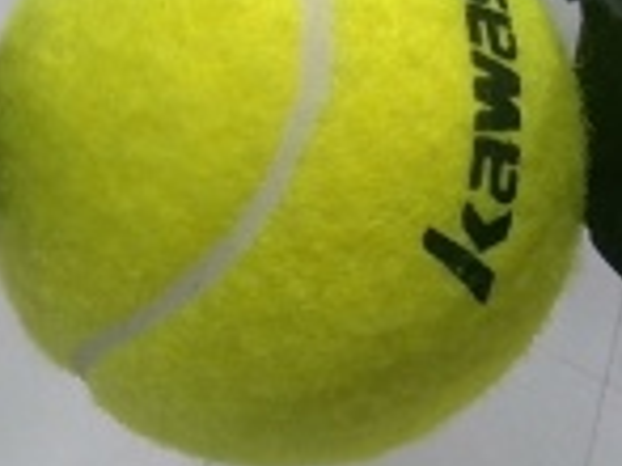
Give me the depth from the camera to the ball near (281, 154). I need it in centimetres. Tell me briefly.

It's roughly 6.8cm from the lens.

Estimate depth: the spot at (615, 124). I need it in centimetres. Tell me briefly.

Maybe 9.5cm.

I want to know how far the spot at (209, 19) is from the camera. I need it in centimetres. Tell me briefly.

I'd estimate 6.9cm.

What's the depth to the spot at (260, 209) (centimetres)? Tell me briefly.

6.9cm.

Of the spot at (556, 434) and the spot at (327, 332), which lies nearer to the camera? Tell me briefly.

The spot at (327, 332) is closest.

